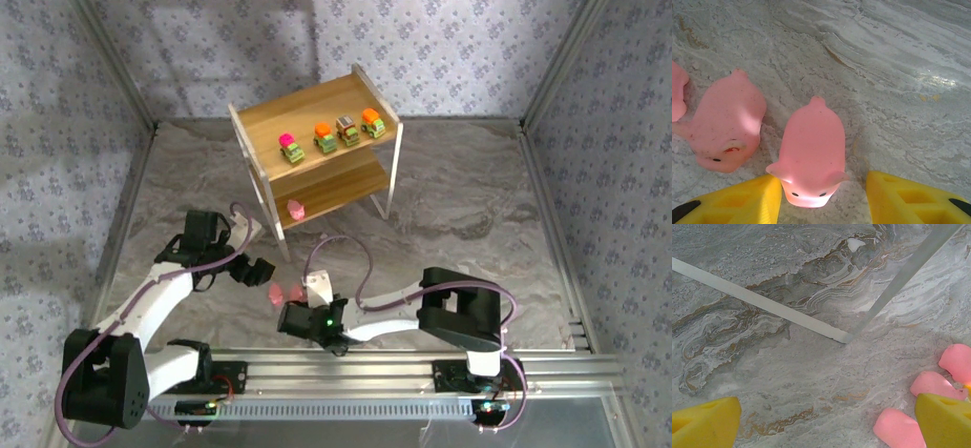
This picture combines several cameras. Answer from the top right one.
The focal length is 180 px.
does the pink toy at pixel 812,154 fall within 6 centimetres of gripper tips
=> Yes.
